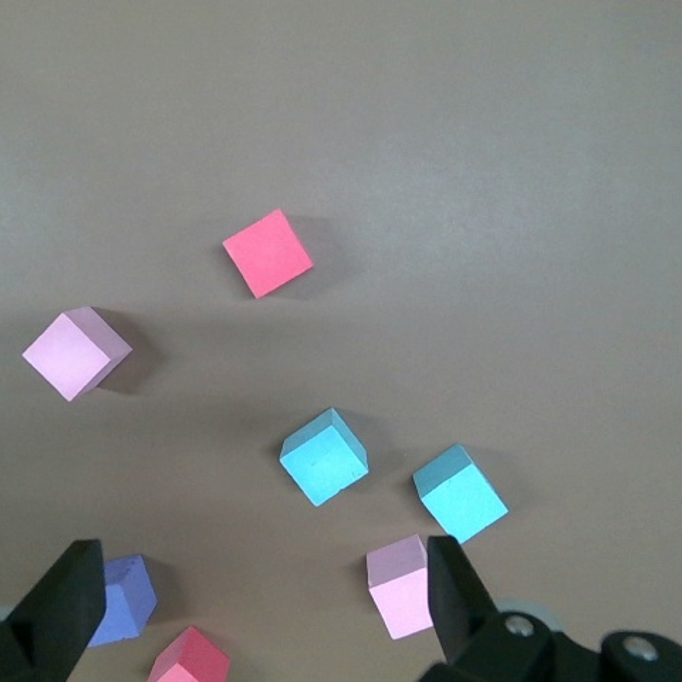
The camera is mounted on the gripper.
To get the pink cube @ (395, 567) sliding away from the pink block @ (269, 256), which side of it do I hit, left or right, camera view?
left
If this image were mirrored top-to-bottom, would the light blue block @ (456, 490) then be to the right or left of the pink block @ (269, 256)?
right
